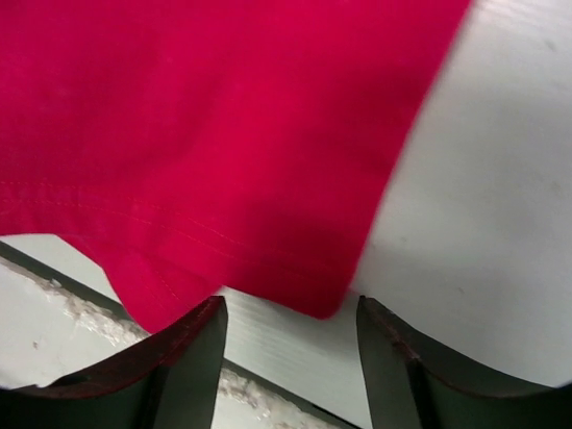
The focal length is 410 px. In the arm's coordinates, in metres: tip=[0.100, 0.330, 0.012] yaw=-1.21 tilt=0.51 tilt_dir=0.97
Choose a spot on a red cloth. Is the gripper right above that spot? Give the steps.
Red cloth: pixel (208, 145)
Going straight down, the gripper lands at: (296, 295)
Error right in the image ≈ -0.030 m
Error up in the image ≈ 0.055 m
Image right, in the arm's axes = (cos(yaw), sin(yaw)) = (cos(-1.21), sin(-1.21)) = (0.353, -0.936)
Image up, in the arm's axes = (-sin(yaw), cos(yaw)) = (0.936, 0.353)
Move = error right * image right + error up * image up = -0.030 * (0.353, -0.936) + 0.055 * (0.936, 0.353) = (0.041, 0.047) m
New position = tip + move = (0.100, 0.330) + (0.041, 0.047) = (0.141, 0.377) m
Length of the move = sqrt(0.041^2 + 0.047^2) = 0.062 m
Lined up (within 0.02 m)? 0.062 >= 0.02, so no
